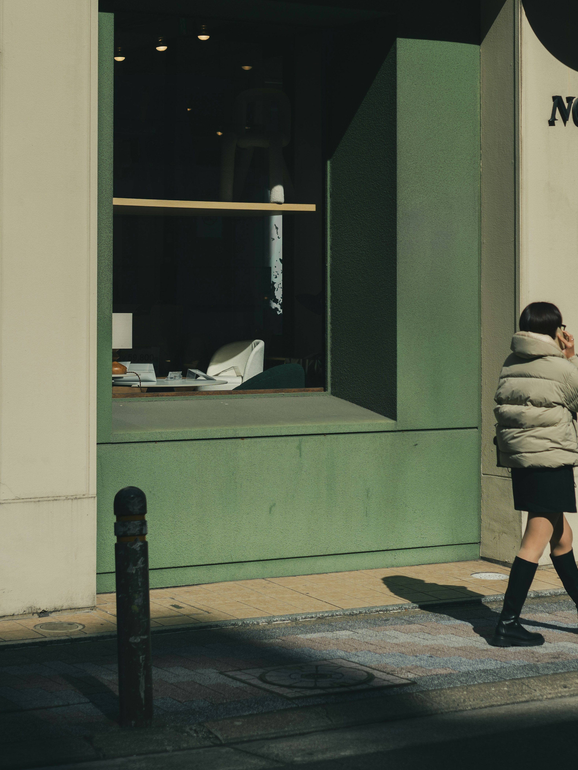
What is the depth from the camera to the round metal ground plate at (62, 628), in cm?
703.9
